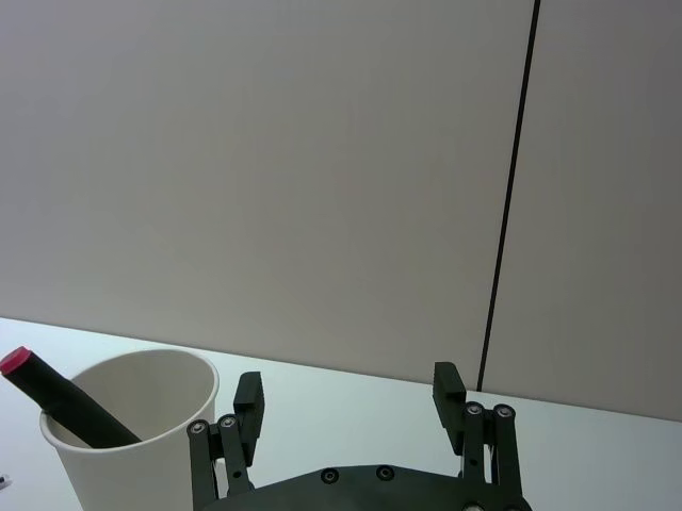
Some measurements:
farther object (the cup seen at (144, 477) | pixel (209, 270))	pixel (209, 270)
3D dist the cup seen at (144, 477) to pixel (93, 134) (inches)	14
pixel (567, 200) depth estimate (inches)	13
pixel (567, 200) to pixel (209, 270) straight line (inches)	13
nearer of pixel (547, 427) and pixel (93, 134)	pixel (547, 427)
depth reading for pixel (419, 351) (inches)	16
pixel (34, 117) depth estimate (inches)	17
